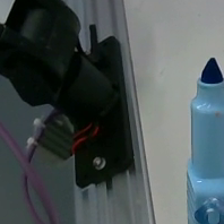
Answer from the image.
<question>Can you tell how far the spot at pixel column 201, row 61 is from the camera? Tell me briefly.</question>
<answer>About 47.2 cm from the camera.</answer>
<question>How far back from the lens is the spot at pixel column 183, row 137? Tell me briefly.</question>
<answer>It's 43.3 cm away.</answer>
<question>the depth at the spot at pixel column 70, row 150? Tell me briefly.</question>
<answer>Maybe 52.3 cm.</answer>
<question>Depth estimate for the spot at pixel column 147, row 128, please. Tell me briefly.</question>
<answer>Estimated at 47.3 cm.</answer>
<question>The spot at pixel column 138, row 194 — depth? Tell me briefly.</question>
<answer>Roughly 42.7 cm from the viewpoint.</answer>
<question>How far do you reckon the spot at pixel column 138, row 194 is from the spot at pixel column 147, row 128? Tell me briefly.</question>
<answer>Just about 7.8 cm.</answer>
